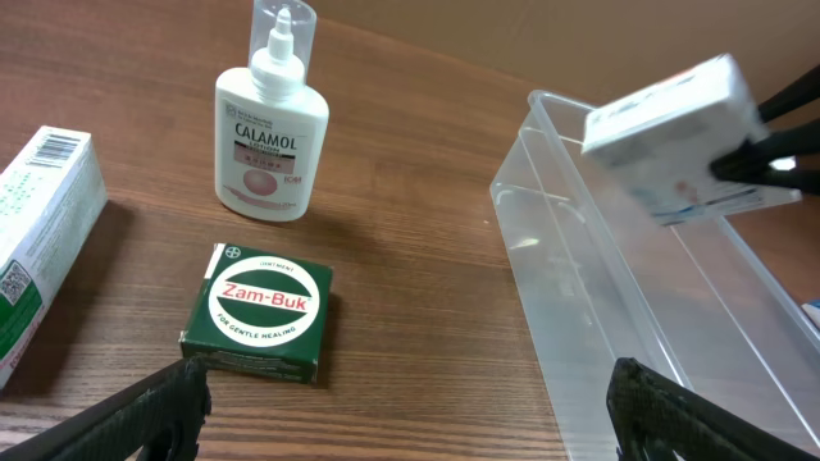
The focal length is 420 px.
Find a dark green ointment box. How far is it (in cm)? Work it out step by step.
Location: (254, 331)
Edge pixels: (197, 299), (323, 329)
Size in pixels = √((323 - 197)² + (329 - 299)²) = 130 px
Actual size ≈ 6.4 cm
Depth = focal length · actual size / size in pixels = 420 · 6.4 / 130 = 20.7 cm
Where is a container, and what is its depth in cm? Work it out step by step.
Location: (727, 328)
Edge pixels: (527, 317), (750, 251)
Size in pixels = √((750 - 527)² + (317 - 251)²) = 233 px
Actual size ≈ 15.9 cm
Depth = focal length · actual size / size in pixels = 420 · 15.9 / 233 = 28.7 cm
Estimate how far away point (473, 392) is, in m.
0.253
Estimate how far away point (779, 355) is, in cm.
24.7
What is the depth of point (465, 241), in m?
0.342
